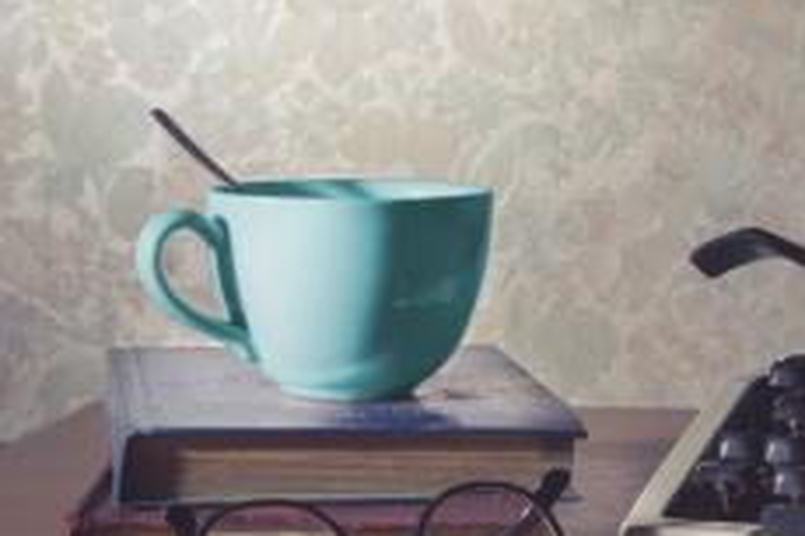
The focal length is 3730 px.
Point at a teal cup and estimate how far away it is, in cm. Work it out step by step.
Location: (334, 278)
Edge pixels: (138, 271), (481, 282)
Apparent size = √((481 − 138)² + (282 − 271)²) = 343 px
Real size ≈ 12.0 cm
Depth = focal length × real size ÷ apparent size = 3730 × 12.0 ÷ 343 = 130.5 cm
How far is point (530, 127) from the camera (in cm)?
157.2
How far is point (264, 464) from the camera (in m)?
1.22
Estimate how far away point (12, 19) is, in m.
1.56
